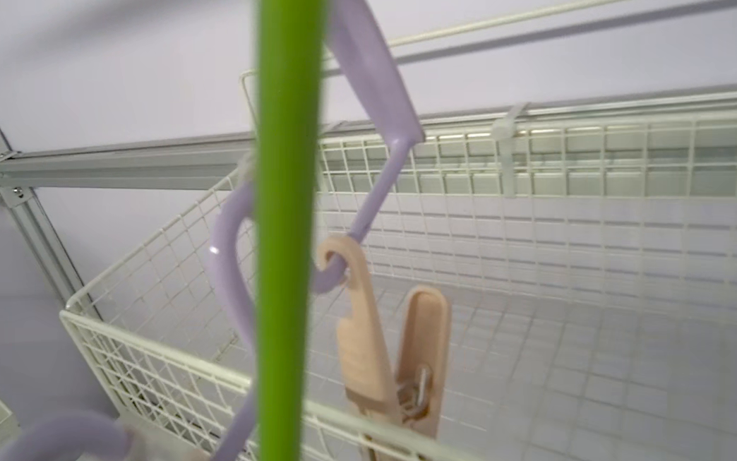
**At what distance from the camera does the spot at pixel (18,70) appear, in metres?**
0.438 metres.

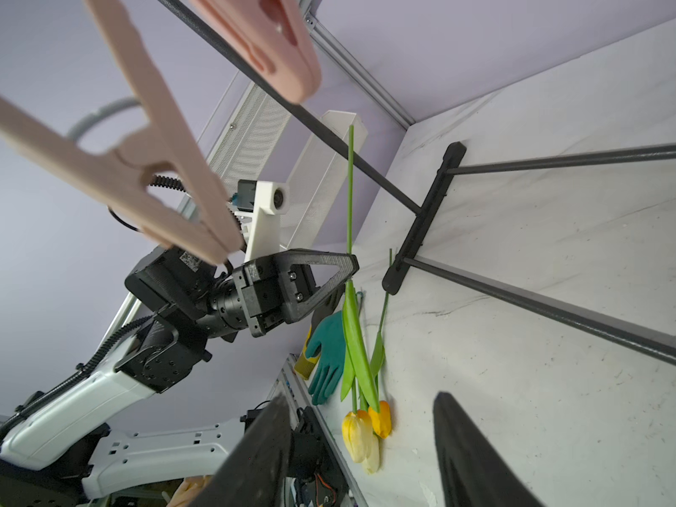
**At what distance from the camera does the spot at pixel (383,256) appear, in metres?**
0.638 metres.

